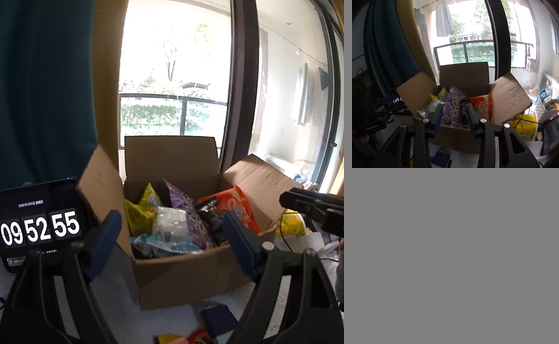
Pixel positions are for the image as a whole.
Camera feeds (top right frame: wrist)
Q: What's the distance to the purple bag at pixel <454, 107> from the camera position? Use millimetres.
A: I'd estimate 293 mm.
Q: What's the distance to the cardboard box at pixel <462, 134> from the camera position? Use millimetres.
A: I'd estimate 184 mm.
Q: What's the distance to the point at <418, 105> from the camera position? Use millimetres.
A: I'd estimate 287 mm.
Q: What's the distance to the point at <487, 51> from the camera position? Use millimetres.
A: I'd estimate 1538 mm.
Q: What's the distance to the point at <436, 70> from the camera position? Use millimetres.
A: I'd estimate 2000 mm.
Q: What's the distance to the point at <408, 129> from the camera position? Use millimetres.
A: I'd estimate 62 mm.
